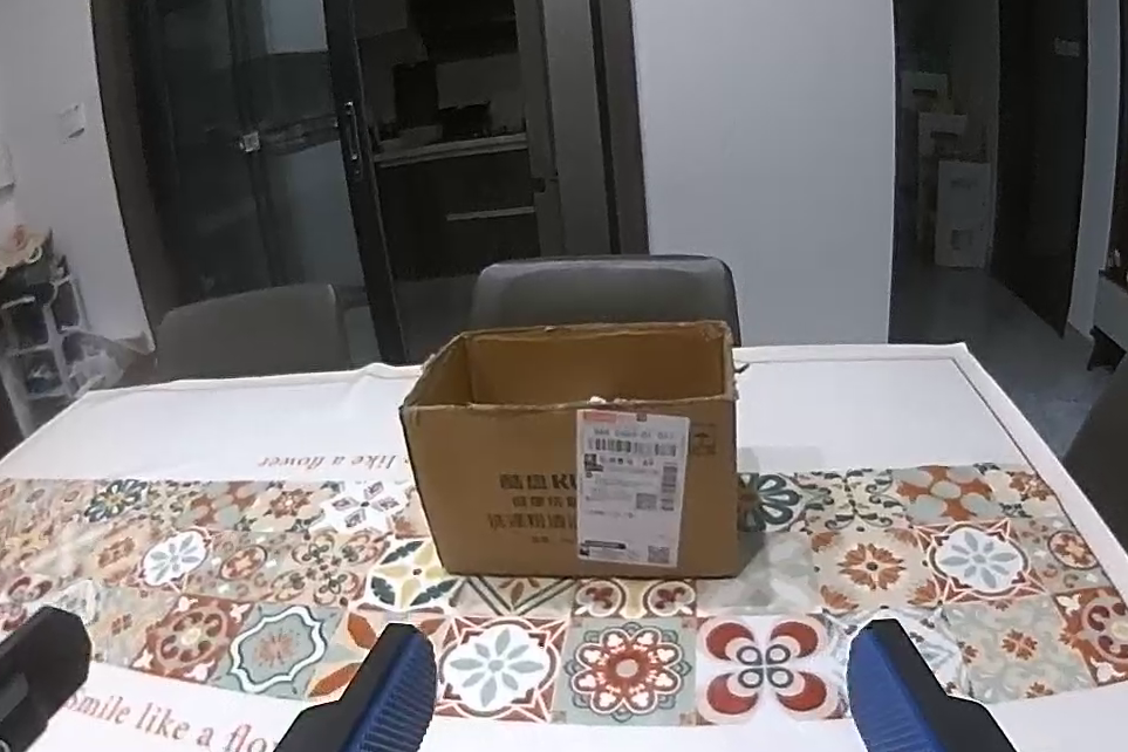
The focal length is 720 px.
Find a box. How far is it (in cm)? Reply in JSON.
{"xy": [508, 497], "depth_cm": 51.0}
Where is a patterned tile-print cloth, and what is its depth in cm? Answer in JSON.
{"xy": [234, 586], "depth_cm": 55.5}
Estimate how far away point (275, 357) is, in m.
1.001
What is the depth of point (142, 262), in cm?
177.6
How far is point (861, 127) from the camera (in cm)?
148.4
